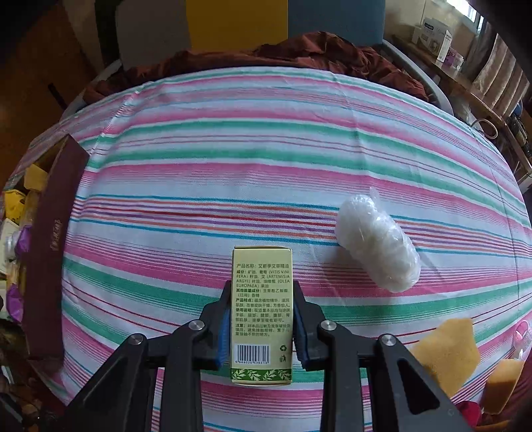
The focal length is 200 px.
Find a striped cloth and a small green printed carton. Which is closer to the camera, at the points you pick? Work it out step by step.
Striped cloth: at (233, 173), depth ≈ 17.4 cm
Small green printed carton: at (262, 312), depth ≈ 9.2 cm
Compare the depths: 9.2 < 17.4
Answer: small green printed carton
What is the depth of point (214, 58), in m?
0.26
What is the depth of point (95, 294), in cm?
13.3
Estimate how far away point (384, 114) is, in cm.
20.7
